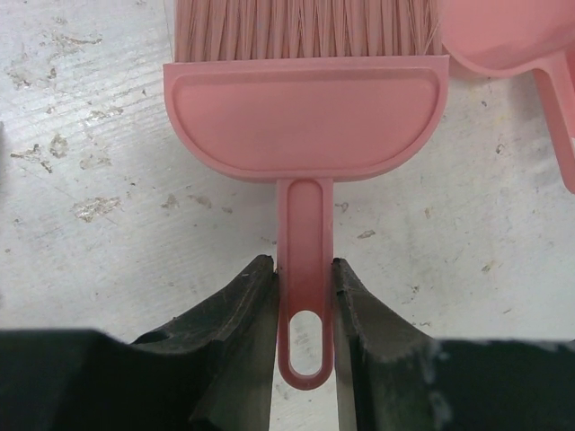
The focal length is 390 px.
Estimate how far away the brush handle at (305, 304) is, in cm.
15.2
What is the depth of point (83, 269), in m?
0.20
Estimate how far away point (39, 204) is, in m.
0.18
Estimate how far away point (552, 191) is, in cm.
26.9
